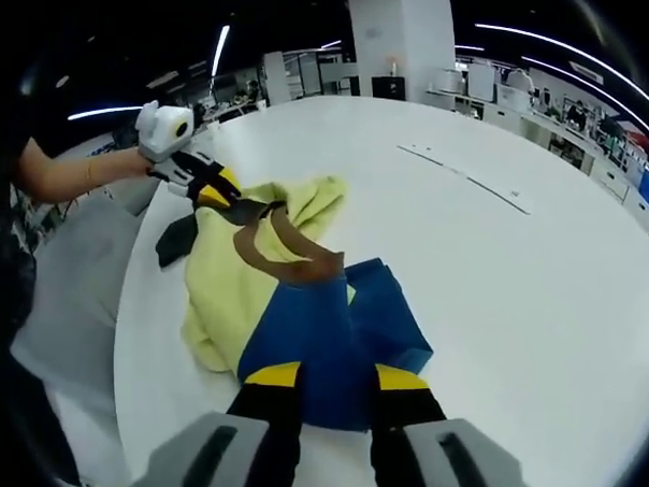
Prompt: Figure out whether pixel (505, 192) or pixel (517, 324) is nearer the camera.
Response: pixel (517, 324)

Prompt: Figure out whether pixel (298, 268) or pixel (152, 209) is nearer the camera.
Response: pixel (298, 268)

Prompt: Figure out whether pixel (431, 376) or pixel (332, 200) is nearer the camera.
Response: pixel (431, 376)

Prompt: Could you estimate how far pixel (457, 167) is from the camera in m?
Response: 0.334

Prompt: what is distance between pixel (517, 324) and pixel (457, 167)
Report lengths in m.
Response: 0.297

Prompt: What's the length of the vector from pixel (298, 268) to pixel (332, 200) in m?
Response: 0.140

